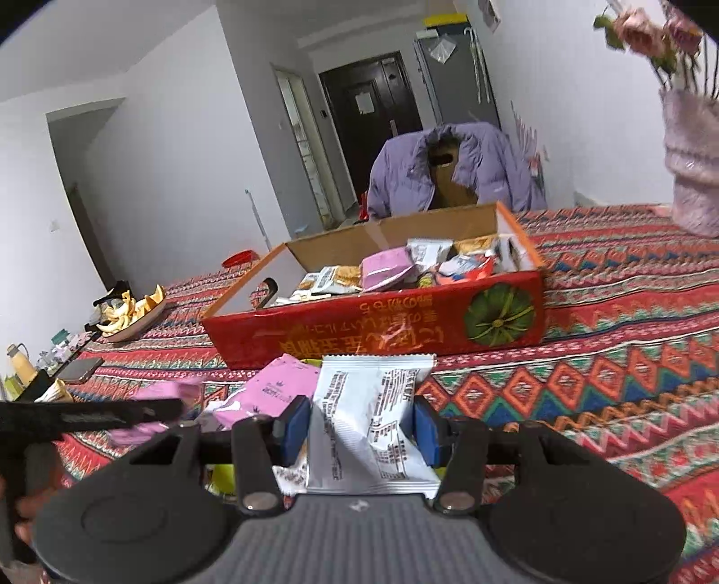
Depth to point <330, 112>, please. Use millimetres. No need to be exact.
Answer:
4058 mm
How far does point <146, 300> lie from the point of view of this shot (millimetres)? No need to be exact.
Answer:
570 mm
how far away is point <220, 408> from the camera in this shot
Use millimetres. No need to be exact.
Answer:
235 mm
